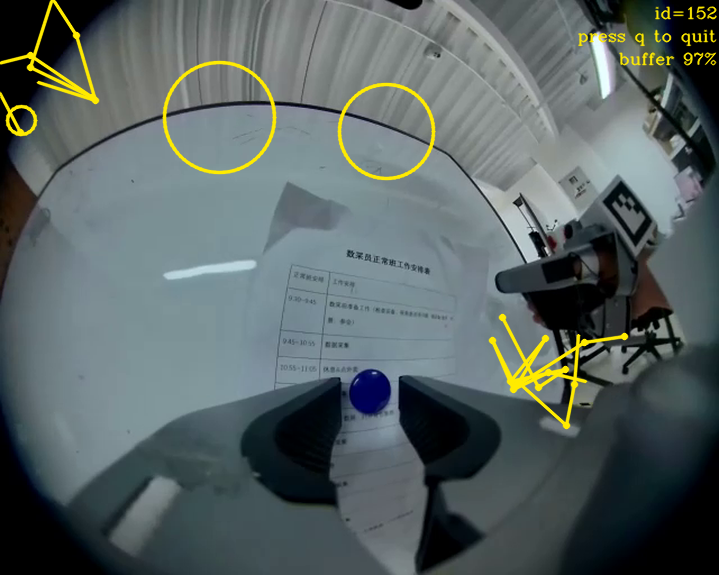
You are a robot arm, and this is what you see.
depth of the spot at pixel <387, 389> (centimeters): 10.1
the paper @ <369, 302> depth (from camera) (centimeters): 12.1
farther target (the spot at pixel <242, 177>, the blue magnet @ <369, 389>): spot at pixel <242, 177>
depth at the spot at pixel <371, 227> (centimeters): 14.4
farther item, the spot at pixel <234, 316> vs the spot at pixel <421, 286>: spot at pixel <421, 286>
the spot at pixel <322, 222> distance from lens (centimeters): 13.0
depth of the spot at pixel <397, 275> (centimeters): 13.7
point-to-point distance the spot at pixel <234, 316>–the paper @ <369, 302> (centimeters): 8.9
